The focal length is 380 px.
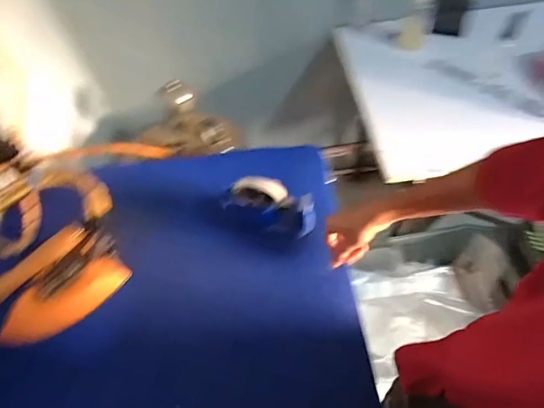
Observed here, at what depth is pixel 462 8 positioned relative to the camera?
3.783ft

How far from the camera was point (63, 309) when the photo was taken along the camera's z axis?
2.030 ft

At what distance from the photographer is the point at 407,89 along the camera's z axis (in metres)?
1.02

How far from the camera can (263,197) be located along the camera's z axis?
2.114ft

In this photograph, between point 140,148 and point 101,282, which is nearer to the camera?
point 101,282

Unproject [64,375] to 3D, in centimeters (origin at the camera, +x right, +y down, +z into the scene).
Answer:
(-32.7, 27.1, 59.3)

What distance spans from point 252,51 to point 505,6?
0.79 m

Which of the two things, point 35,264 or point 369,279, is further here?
point 369,279

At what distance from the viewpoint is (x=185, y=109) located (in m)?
1.03

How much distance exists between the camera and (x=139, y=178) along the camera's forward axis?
0.84m

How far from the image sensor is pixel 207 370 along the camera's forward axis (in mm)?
642

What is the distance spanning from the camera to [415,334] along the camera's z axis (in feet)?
3.85

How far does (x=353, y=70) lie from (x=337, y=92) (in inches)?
5.88

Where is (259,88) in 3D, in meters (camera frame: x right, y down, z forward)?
(-0.048, -0.430, 1.399)

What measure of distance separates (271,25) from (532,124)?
0.76 metres

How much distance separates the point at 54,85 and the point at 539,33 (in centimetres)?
160.3

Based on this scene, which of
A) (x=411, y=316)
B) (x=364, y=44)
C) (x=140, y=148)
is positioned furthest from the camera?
(x=411, y=316)

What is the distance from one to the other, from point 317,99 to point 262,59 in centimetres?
24.3

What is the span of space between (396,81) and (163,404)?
93.4 centimetres

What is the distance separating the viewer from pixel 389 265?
1.31 metres

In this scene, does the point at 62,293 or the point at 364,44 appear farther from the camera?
the point at 364,44

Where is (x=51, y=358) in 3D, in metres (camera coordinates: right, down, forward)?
(-0.351, 0.245, 0.597)

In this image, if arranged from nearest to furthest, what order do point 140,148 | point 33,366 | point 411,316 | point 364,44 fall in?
point 33,366 → point 140,148 → point 364,44 → point 411,316
